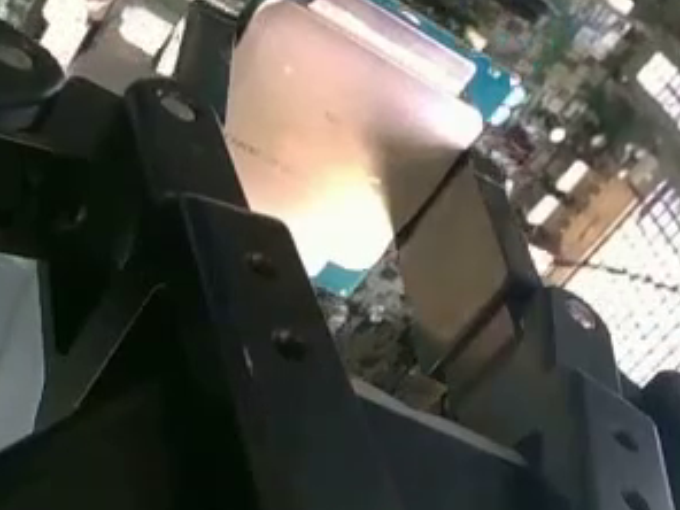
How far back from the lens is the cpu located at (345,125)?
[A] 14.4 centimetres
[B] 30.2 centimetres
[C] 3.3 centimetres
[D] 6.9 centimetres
A
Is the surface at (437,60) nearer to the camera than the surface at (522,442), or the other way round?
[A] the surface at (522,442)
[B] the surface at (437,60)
A
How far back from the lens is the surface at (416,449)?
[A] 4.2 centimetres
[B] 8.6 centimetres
B
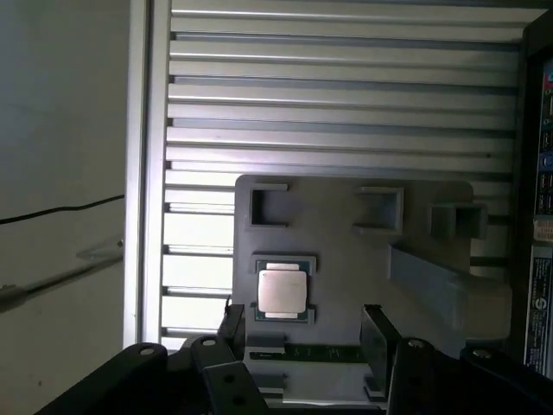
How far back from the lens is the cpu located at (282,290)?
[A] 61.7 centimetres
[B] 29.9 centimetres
B
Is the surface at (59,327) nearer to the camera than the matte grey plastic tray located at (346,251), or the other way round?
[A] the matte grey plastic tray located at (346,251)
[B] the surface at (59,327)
A
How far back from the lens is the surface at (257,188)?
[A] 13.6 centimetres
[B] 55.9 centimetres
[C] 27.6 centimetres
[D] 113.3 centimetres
C
